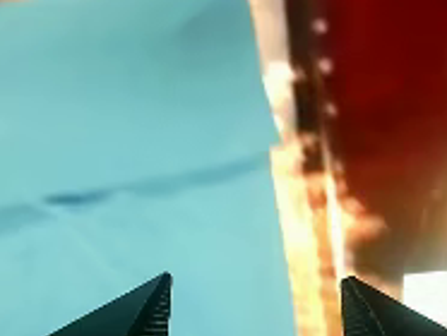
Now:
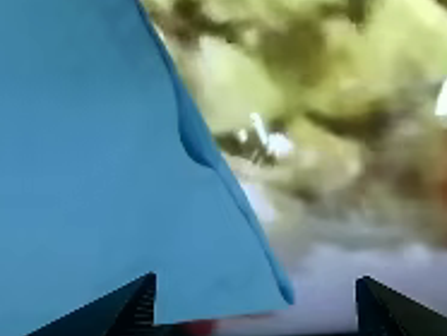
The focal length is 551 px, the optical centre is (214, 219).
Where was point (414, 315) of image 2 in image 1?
on the gripper
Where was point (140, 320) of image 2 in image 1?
on the gripper
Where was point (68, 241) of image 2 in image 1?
out of view
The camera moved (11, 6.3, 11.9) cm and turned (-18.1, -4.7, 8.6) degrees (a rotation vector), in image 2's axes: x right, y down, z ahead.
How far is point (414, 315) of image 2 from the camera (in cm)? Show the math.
Same point in image 1: it moves with the camera, so can't triangulate
Depth by eye ≈ 13.1 cm
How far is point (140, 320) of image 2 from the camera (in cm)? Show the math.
Same point in image 1: it moves with the camera, so can't triangulate
Depth by eye ≈ 15.0 cm
